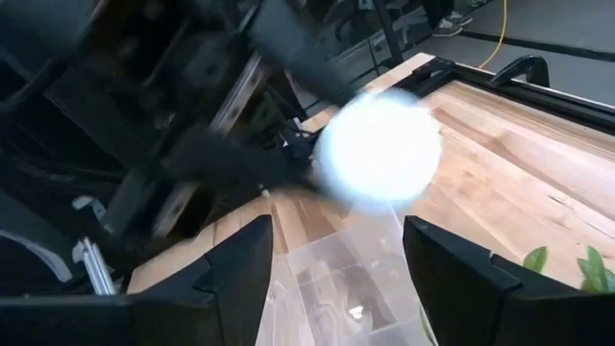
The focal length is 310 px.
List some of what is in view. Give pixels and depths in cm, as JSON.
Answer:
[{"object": "basket", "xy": [346, 280], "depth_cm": 37.3}]

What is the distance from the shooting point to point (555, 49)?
6.801 ft

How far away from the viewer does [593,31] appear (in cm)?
203.0

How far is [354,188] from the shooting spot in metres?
0.094

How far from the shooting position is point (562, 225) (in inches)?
12.03

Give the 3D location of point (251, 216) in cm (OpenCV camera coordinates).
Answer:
(-11.0, 7.6, 56.2)

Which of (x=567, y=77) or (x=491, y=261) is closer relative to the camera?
(x=491, y=261)

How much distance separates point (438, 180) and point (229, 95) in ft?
1.145

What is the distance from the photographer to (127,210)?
142 mm

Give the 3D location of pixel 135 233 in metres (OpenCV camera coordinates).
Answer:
(-0.082, 0.027, 0.144)

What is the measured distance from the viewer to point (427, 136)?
3.73 inches

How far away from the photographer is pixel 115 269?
58.7cm

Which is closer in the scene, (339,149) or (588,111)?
(339,149)

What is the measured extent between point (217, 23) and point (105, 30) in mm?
46

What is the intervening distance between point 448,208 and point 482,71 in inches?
11.84

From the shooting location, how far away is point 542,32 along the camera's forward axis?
228.9cm

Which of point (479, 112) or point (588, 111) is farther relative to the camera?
point (479, 112)

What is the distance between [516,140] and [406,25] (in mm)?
3148
